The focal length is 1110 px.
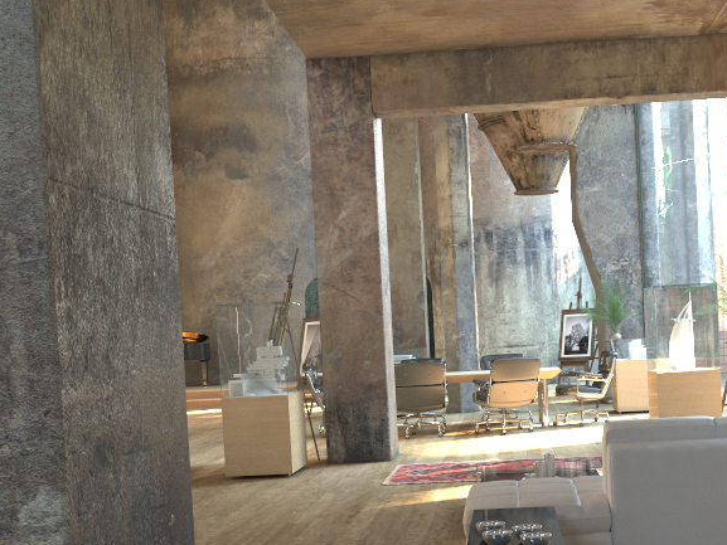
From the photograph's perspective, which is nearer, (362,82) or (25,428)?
(25,428)

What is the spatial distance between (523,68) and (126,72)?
7327mm

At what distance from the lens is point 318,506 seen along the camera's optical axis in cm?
784

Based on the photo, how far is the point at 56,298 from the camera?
2960 mm

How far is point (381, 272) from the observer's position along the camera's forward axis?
10.6m

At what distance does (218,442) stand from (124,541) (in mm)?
10554

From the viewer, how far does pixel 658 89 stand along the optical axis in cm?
1035

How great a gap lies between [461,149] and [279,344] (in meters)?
38.8

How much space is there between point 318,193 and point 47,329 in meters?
7.83

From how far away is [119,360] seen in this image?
3385 mm

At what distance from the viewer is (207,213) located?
24.7 metres

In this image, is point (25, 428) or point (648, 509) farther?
point (648, 509)

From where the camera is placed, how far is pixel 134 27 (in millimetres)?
3780

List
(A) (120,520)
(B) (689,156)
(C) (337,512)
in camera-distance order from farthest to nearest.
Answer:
(B) (689,156), (C) (337,512), (A) (120,520)

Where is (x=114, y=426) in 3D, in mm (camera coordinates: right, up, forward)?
(-730, -454, 3298)

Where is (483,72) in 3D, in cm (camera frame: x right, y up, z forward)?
(113, 187, 1056)

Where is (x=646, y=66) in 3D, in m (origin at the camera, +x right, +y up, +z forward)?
(2.65, 1.92, 10.37)

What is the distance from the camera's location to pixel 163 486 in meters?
3.70

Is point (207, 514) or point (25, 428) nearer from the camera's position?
point (25, 428)

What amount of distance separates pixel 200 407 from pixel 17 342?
63.2 feet

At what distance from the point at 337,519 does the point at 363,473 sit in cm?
240

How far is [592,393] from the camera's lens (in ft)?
42.9

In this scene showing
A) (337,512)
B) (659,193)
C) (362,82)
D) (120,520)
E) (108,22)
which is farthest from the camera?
(659,193)
